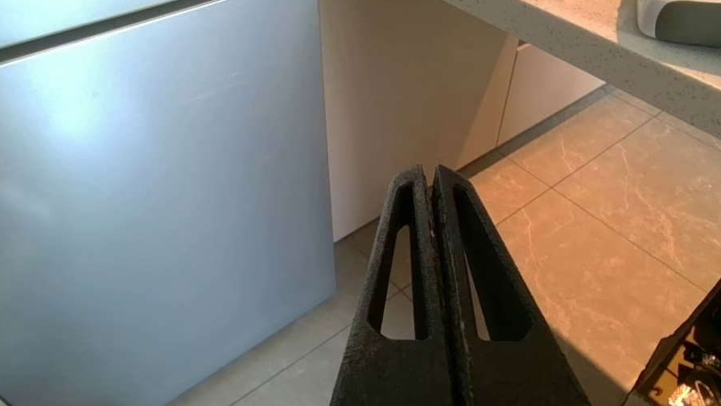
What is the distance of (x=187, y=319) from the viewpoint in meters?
0.957

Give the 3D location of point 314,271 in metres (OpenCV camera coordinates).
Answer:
(-0.098, 0.147, 1.127)

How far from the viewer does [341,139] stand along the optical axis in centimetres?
104.8

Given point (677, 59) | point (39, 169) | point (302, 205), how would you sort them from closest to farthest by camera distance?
point (677, 59) → point (39, 169) → point (302, 205)

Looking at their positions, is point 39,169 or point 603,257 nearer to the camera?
point 39,169

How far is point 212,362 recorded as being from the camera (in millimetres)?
1080

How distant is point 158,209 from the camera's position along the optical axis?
2.557ft

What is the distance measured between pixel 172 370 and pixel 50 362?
0.789ft

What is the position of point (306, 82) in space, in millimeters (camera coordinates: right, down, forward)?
(-83, -189, 819)

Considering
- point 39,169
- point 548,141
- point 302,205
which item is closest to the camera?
point 39,169

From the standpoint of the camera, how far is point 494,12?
554mm

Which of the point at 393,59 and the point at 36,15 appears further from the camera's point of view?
the point at 393,59

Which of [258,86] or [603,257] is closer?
[258,86]

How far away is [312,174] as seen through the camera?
3.110ft

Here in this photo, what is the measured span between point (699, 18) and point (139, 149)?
65.2cm

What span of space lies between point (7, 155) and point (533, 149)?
4.505 feet

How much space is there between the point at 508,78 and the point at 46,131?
105.0 cm

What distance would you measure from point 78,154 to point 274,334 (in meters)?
0.656

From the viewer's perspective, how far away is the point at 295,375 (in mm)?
1121

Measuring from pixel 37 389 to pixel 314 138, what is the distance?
1.937ft

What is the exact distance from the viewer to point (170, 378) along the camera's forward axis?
102.6 centimetres

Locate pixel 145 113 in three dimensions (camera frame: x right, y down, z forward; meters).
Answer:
(-0.275, -0.115, 0.680)

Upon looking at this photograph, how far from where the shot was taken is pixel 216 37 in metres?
0.681
